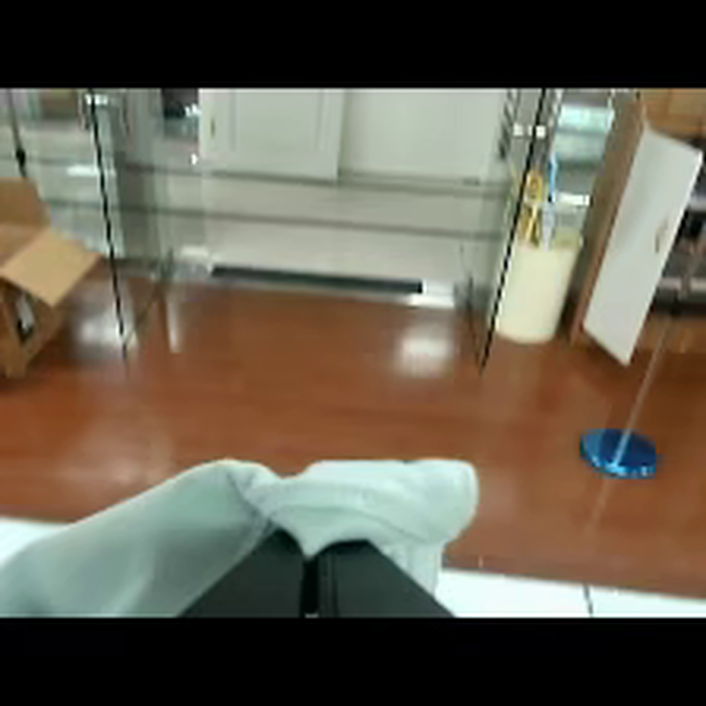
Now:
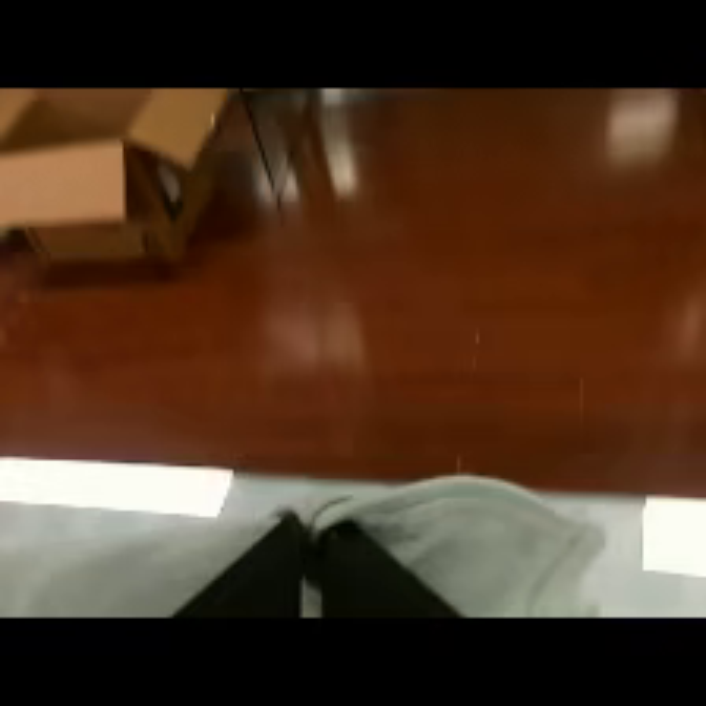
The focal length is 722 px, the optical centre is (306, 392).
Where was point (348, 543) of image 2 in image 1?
on the gripper
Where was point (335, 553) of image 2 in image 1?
on the gripper
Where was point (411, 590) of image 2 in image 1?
on the gripper
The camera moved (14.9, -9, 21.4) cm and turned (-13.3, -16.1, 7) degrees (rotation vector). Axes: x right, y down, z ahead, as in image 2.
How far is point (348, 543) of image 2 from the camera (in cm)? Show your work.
Match in image 1: it moves with the camera, so can't triangulate
Depth ≈ 16.9 cm
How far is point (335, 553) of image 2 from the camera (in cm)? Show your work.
Match in image 1: it moves with the camera, so can't triangulate
Depth ≈ 16.7 cm
